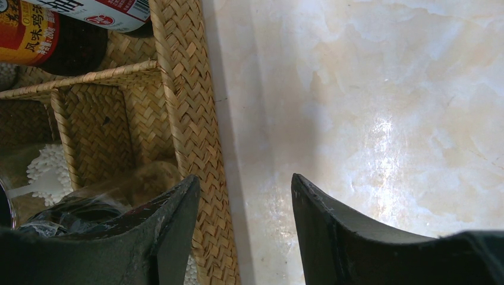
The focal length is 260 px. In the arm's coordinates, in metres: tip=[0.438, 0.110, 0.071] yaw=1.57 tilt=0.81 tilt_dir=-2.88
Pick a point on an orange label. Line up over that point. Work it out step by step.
Orange label: pixel (28, 22)
Going straight down, the gripper lands at: (264, 164)
Gap right in the image ≈ -0.127 m
Gap up in the image ≈ 0.092 m
Image right, in the arm's axes = (cos(yaw), sin(yaw)) = (cos(1.57), sin(1.57)) = (0.001, 1.000)
Image up, in the arm's axes = (-sin(yaw), cos(yaw)) = (-1.000, 0.001)
Move = gap right × image right + gap up × image up = -0.127 × (0.001, 1.000) + 0.092 × (-1.000, 0.001) = (-0.092, -0.127) m
Goal = tip + move = (0.438, 0.110) + (-0.092, -0.127) = (0.346, -0.017) m
Length of the move = √((-0.092)² + (-0.127)²) = 0.157 m
Lined up already (within 0.02 m)? 0.157 ≥ 0.02, so no
